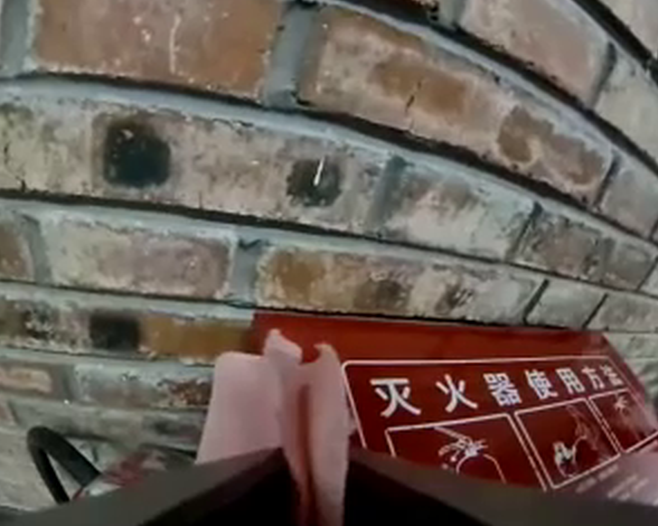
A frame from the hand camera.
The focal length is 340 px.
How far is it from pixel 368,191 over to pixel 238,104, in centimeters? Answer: Approximately 7.9 cm.
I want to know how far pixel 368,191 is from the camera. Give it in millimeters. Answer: About 180 mm.
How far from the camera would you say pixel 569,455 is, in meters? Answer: The camera is 0.159 m from pixel 569,455.
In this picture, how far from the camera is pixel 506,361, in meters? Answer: It's roughly 0.209 m from the lens.
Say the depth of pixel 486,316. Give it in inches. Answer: Somewhere near 10.5 in.
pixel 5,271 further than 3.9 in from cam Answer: Yes.
